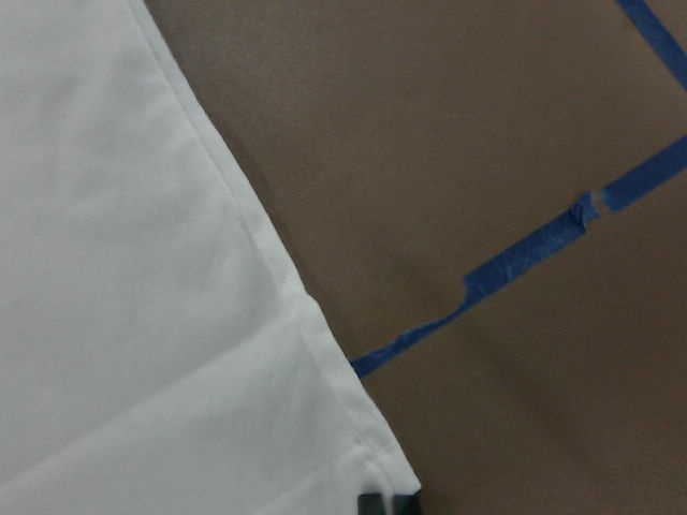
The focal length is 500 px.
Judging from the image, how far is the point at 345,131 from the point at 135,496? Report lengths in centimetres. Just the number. 13.6
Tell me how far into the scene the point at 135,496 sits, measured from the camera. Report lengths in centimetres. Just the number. 14.9
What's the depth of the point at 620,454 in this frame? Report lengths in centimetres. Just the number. 15.9
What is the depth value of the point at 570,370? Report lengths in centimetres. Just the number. 16.3
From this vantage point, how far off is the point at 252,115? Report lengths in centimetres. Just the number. 17.8
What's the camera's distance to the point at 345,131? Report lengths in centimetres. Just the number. 17.8
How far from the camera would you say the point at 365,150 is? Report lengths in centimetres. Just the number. 17.7
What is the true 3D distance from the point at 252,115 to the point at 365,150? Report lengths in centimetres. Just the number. 4.2
